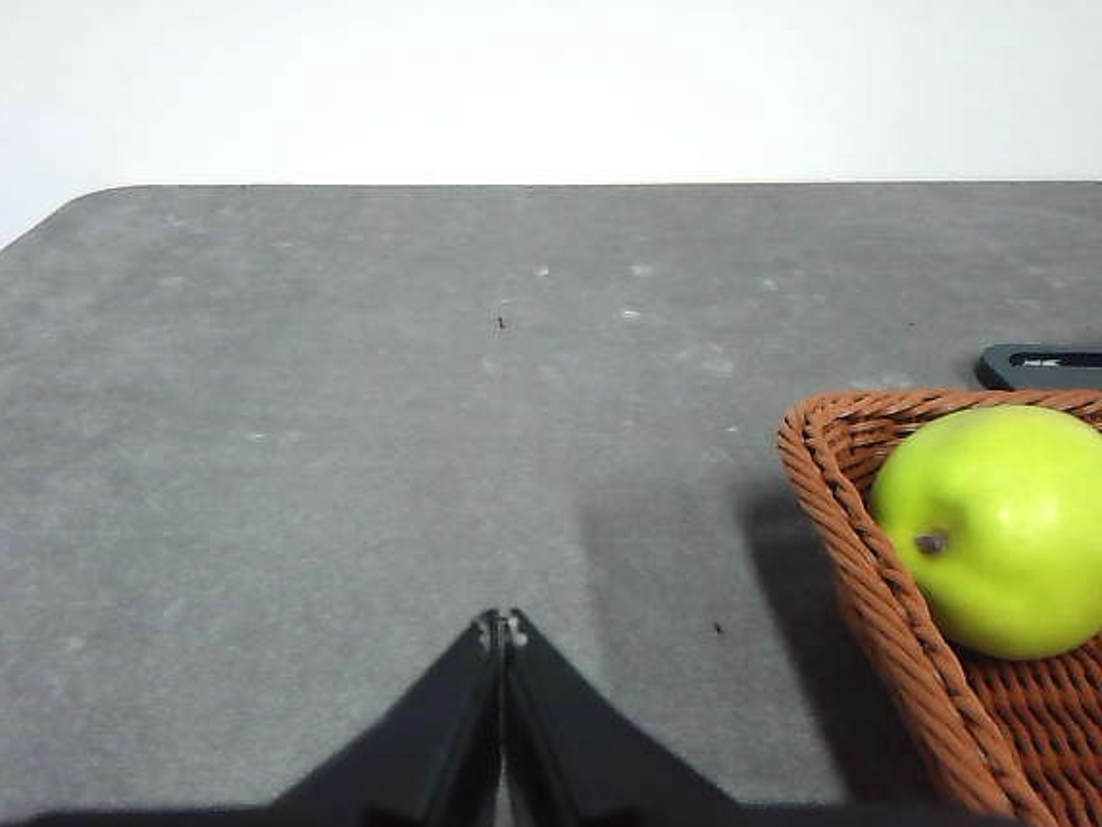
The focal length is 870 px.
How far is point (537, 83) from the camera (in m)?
0.686
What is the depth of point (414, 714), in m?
0.097
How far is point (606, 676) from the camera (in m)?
0.279
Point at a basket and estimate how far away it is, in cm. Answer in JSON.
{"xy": [1045, 770], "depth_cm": 23.6}
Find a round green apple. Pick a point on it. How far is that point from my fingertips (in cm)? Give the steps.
Where the fingertips would meet: pixel (500, 639), depth: about 13.3 cm
Round green apple: pixel (989, 499), depth: about 23.1 cm
Ahead = object depth - fingertip depth = 23.1 - 13.3 = 9.8 cm
Right of the fingertips: about 12.9 cm
Down from the fingertips: about -1.7 cm
Total distance = sqrt(ahead^2 + right^2 + down^2) = sqrt(9.8^2 + 12.9^2 + (-1.7)^2) = 16.3 cm
